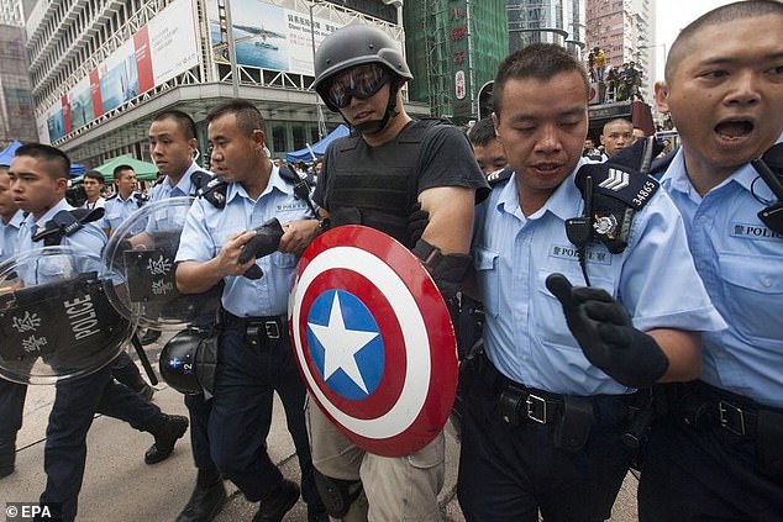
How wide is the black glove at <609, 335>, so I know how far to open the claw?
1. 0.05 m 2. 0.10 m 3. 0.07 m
2. 0.10 m
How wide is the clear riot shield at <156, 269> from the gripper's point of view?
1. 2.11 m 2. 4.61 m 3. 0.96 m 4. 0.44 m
4. 0.44 m
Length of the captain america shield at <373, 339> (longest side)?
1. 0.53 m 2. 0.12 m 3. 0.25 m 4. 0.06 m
1. 0.53 m
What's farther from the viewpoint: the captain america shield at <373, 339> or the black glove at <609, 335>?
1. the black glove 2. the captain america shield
2. the captain america shield
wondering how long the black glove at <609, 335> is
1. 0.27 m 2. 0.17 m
1. 0.27 m
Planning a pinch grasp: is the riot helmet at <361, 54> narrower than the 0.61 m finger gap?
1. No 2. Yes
2. Yes
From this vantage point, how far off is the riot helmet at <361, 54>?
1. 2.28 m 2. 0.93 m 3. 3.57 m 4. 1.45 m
4. 1.45 m
